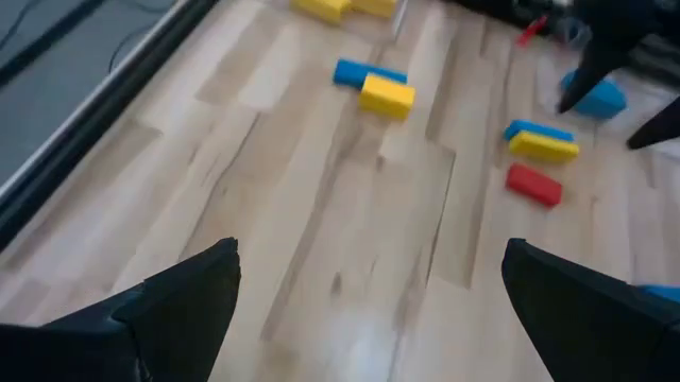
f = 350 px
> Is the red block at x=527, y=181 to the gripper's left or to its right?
right
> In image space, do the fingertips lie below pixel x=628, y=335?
no
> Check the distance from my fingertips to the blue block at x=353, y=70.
around 35.8 centimeters
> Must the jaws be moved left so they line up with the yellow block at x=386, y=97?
no
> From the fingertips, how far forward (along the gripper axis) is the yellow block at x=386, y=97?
around 31.3 centimeters
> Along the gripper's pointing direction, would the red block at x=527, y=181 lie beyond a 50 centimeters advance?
no
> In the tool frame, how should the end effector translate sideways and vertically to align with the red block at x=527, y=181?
right by 20.2 centimeters, down by 6.6 centimeters
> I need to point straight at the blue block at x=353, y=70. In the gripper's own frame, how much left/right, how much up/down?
right by 0.1 centimeters, up by 5.4 centimeters
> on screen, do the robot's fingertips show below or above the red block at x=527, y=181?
below
